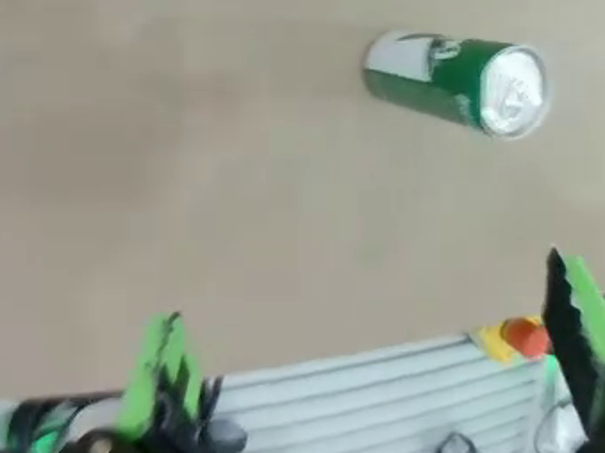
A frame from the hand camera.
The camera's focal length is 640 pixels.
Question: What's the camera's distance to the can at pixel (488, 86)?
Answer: 33.4 centimetres

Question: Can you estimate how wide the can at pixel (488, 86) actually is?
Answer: 4.6 centimetres

